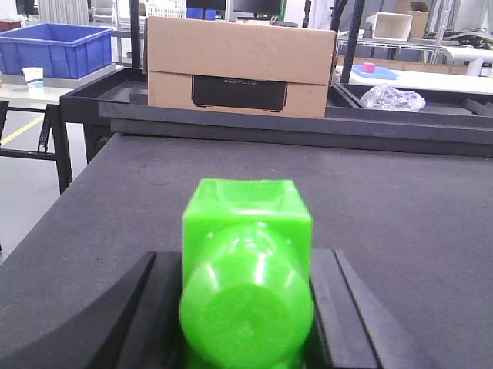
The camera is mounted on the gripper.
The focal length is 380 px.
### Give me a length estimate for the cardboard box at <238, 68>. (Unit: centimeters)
approx. 44.8 cm

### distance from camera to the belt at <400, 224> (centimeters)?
approx. 68.9 cm

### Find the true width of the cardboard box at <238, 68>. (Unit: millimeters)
approx. 215 mm

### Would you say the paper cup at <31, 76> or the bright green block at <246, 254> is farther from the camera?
the paper cup

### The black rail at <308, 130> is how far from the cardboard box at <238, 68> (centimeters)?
approx. 23.8 cm

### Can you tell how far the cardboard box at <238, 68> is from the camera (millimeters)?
approx. 943 mm

